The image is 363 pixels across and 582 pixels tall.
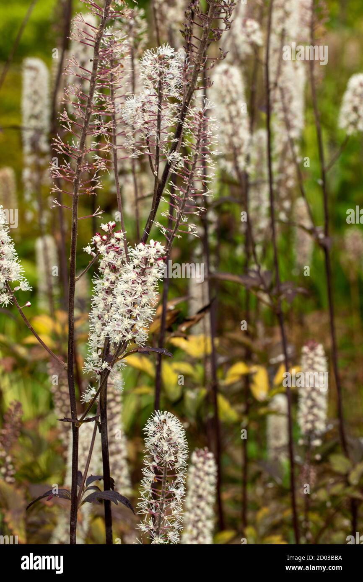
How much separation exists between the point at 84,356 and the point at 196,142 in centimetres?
244

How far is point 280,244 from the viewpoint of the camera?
4.29m

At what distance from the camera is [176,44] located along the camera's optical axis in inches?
84.8

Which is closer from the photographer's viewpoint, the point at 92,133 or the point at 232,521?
the point at 92,133

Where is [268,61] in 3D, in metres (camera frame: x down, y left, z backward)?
(-0.82, -0.31, -2.11)

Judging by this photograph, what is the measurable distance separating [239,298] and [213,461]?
4.90ft

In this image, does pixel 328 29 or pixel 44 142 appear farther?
pixel 328 29

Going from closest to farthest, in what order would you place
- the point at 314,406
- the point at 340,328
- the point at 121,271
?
the point at 121,271 < the point at 314,406 < the point at 340,328

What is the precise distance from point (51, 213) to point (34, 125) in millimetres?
794

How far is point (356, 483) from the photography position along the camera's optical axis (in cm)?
187

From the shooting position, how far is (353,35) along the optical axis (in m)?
6.38

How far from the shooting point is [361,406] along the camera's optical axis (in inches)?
133

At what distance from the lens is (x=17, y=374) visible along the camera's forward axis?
310 centimetres

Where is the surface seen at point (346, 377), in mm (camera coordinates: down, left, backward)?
(497, -939, -3387)

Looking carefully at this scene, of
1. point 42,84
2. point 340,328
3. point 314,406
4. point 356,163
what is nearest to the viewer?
point 314,406

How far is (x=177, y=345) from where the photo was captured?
7.43 ft

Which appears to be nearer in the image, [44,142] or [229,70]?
[229,70]

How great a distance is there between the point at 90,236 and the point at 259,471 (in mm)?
2720

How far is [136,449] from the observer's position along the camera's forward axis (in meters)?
2.53

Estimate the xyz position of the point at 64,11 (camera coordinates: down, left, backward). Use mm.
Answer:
(-971, 406, -2055)

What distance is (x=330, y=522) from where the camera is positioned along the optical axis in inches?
78.1

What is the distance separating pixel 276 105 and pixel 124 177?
25.7 inches

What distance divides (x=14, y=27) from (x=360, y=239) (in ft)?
15.0
